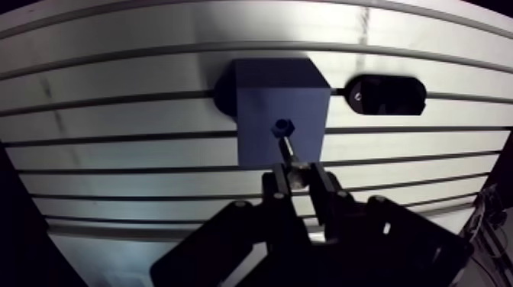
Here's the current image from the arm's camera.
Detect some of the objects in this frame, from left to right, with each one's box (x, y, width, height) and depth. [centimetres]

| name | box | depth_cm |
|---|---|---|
| blue block | [215, 58, 116, 110] | 22.0 |
| black oval plastic part | [345, 75, 82, 40] | 28.4 |

